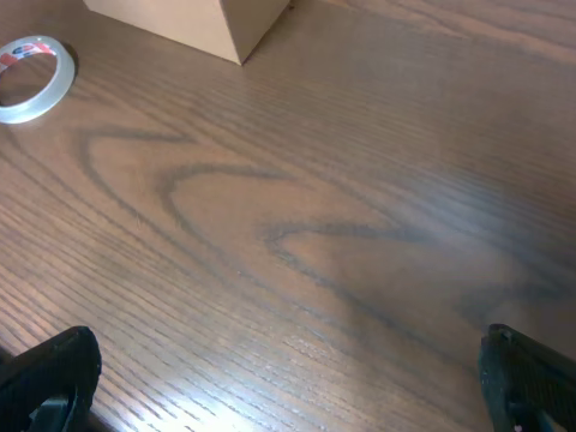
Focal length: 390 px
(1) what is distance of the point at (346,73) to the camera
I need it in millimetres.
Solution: 324 millimetres
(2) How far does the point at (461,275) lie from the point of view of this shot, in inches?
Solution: 9.9 inches
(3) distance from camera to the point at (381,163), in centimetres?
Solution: 28.8 centimetres
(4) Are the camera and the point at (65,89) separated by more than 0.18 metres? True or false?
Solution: true
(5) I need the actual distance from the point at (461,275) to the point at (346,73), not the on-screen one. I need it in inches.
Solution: 7.3 inches
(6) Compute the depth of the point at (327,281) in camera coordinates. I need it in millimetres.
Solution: 259 millimetres
